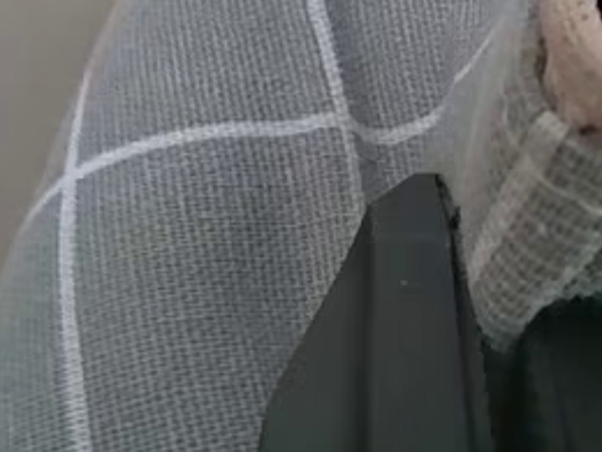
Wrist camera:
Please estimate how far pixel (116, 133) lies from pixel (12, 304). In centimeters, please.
2.5 cm
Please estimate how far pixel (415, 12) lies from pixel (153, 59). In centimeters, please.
3.5 cm
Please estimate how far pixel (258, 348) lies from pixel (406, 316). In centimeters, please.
3.7 cm
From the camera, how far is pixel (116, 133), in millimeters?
118 mm
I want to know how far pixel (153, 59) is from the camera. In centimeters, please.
12.3 cm
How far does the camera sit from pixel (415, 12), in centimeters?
11.9 cm
